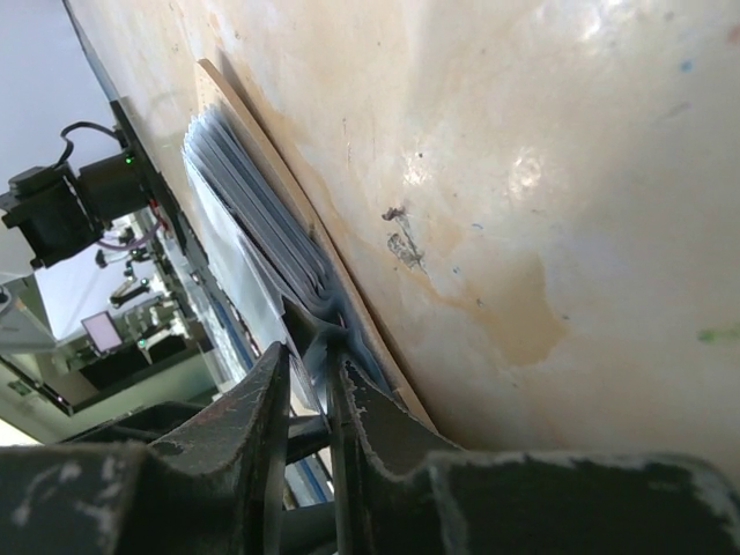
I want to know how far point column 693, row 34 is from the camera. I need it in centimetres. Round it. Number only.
4
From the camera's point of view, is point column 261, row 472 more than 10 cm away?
No.
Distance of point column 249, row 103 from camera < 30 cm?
Yes.
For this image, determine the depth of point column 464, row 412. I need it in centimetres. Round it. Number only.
10
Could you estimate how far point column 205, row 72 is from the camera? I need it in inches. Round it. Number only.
5
